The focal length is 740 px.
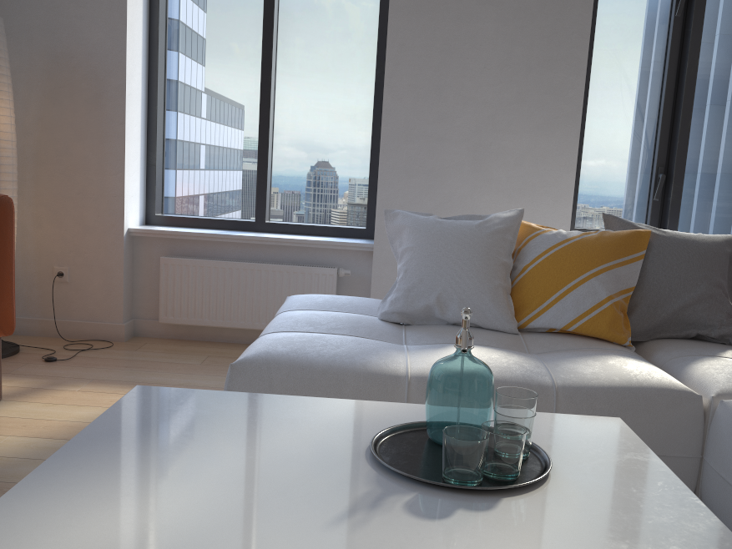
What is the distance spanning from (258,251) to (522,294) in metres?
1.78

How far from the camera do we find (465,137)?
375cm

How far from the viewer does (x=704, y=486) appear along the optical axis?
79.6 inches

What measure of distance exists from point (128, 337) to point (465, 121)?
2111 millimetres

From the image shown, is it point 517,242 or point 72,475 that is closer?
point 72,475

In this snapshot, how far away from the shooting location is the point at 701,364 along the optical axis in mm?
2304

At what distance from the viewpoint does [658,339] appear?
266cm

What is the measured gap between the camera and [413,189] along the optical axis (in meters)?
3.79

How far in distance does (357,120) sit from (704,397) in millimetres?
2660

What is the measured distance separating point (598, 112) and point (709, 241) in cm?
162

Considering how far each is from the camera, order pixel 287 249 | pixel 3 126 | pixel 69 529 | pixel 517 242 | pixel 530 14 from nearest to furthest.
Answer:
pixel 69 529 → pixel 517 242 → pixel 3 126 → pixel 530 14 → pixel 287 249

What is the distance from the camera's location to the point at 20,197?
3.86 m

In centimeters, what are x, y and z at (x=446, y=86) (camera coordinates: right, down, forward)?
(40, -94, 372)

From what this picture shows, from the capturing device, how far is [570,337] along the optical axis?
2557mm

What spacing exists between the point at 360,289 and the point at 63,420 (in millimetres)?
1769

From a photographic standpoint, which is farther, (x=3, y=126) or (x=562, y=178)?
(x=562, y=178)

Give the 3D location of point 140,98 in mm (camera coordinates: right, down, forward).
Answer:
(-1208, -941, 3998)

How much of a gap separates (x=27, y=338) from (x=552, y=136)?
290cm

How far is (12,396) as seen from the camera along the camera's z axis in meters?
2.92

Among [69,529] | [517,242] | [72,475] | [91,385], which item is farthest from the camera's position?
[91,385]

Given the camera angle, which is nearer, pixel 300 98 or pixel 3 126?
pixel 3 126

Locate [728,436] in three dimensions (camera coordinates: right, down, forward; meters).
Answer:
(0.94, 0.42, 1.90)

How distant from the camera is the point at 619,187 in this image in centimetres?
422
